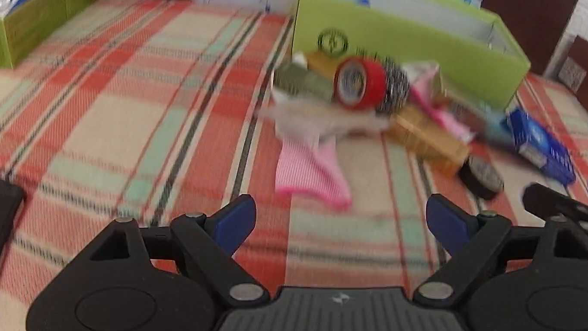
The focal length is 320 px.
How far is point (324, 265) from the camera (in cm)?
19.3
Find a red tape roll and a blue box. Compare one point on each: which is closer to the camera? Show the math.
Red tape roll: pixel (360, 78), depth ≈ 26.6 cm
Blue box: pixel (533, 142), depth ≈ 29.8 cm
Compare the depths: 26.6 < 29.8
Closer to the camera: red tape roll
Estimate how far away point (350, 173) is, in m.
0.26
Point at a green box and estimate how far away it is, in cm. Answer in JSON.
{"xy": [473, 46], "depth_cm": 32.7}
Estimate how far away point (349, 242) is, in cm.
21.1
